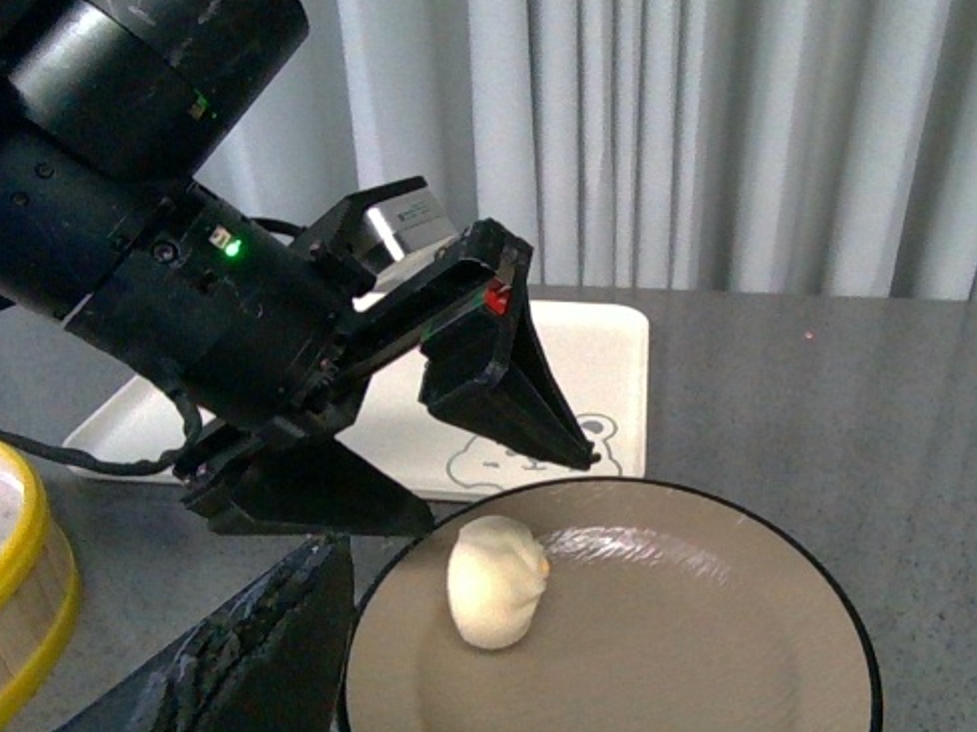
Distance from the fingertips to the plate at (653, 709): 0.273 metres.
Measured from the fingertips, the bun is 0.263 metres away.
